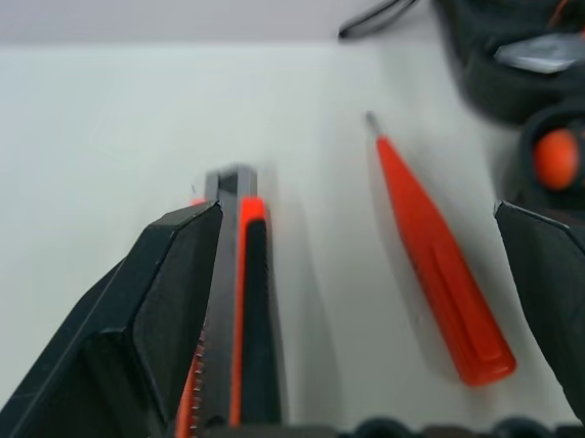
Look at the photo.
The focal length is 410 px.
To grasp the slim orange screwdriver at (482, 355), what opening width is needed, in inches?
0.7 in.
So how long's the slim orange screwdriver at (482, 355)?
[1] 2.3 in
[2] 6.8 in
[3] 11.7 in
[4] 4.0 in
4
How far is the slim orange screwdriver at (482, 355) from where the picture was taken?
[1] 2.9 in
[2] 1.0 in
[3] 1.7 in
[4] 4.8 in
4
